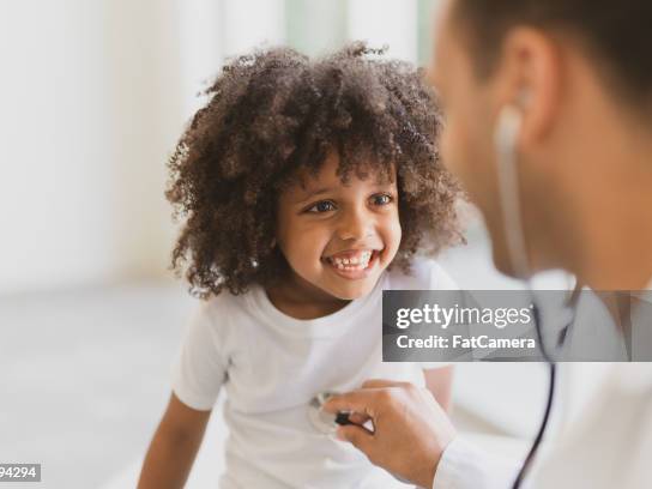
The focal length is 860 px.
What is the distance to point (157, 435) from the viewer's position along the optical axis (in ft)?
3.72

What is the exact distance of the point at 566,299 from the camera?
0.95 m

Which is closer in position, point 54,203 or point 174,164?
point 174,164

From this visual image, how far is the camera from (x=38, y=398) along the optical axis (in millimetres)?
2275

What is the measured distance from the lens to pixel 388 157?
993 mm

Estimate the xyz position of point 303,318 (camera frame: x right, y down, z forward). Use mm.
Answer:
(-28, 94, 1098)

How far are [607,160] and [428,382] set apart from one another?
0.64 meters

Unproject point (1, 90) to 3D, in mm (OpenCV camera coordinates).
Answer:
(-1160, -551, 3071)

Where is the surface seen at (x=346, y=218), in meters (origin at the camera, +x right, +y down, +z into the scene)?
(0.02, -0.03, 0.99)

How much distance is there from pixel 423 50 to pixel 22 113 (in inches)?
67.5

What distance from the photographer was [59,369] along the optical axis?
2.45 m

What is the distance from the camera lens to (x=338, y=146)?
0.98 meters

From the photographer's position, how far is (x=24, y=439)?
2045mm

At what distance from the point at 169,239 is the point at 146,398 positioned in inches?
48.3

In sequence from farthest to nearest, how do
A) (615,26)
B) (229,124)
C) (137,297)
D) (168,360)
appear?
(137,297), (168,360), (229,124), (615,26)

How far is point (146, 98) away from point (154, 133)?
13 centimetres

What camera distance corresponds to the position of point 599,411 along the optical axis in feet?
2.16

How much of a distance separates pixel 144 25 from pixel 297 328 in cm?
238

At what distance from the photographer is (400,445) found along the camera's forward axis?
0.91 metres

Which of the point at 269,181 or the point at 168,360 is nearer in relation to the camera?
the point at 269,181

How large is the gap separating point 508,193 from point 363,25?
1.56 metres

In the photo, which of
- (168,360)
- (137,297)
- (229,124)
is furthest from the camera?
(137,297)

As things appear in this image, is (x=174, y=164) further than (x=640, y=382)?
Yes
